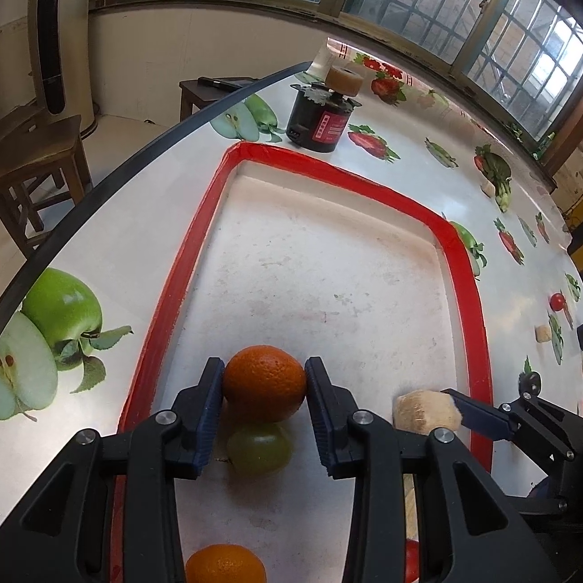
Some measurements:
The real width of the small round orange at (263, 381) is roughly 3.5 centimeters.
The estimated depth of the green fruit at (258, 448) from the camera is 10.0 centimeters.
The segment joining the green fruit at (258, 448) and the small round orange at (263, 381) has a length of 2.9 centimeters.
